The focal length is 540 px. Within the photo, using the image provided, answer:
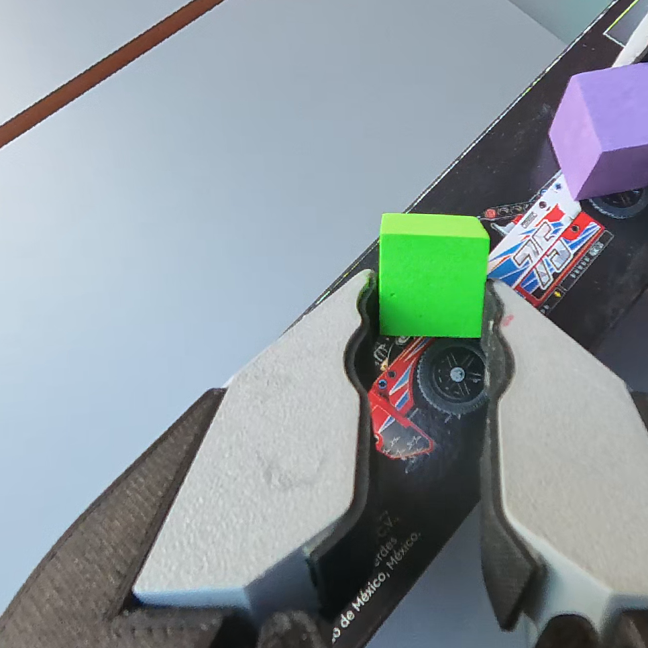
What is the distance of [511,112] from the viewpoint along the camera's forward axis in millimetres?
165

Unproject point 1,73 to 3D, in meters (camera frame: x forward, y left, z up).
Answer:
(0.556, 0.271, 0.221)

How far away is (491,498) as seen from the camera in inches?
2.84

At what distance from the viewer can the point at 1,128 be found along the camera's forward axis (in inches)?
21.11

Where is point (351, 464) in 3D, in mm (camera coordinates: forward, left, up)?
(80, -5, -21)

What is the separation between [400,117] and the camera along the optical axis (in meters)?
0.484

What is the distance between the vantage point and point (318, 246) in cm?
45.5

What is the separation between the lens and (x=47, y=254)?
48.9 centimetres

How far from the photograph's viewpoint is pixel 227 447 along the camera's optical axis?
0.286 ft

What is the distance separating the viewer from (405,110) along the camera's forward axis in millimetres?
486

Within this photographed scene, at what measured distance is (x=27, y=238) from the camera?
496 millimetres
